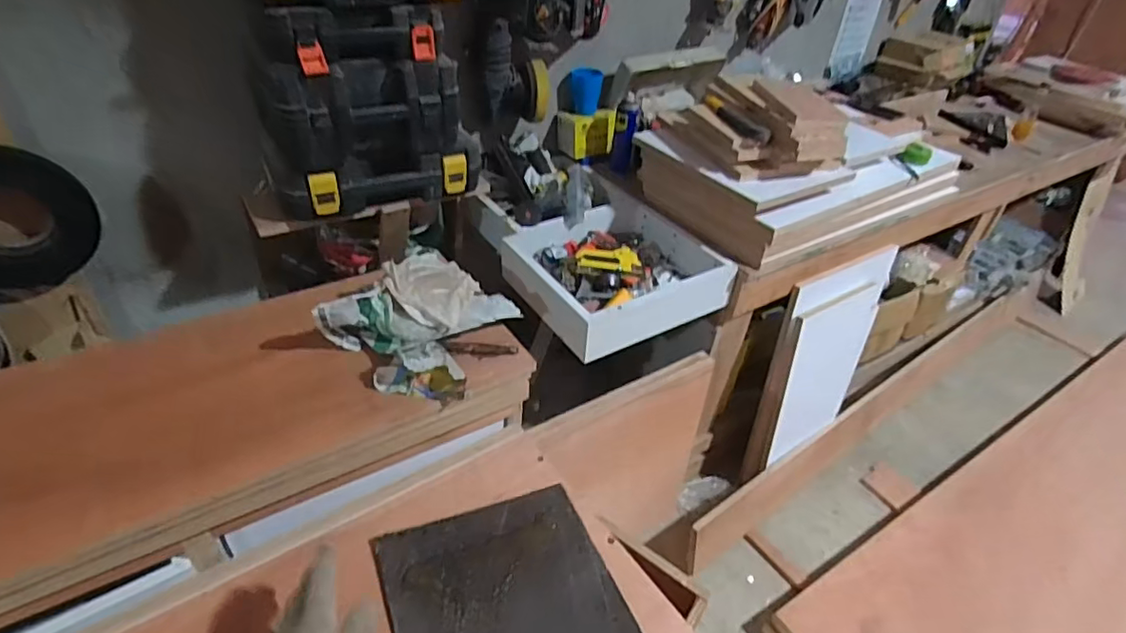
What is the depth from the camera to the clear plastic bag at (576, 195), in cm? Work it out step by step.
Edge pixels: (576, 163), (574, 226)
Physical size across the line of sight: about 15.7 cm
Size in pixels = sqrt((576 - 574)^2 + (226 - 163)^2) = 63 px
Focal length: about 570 px
Depth = focal length * physical size / size in pixels = 570 * 15.7 / 63 = 142.0 cm
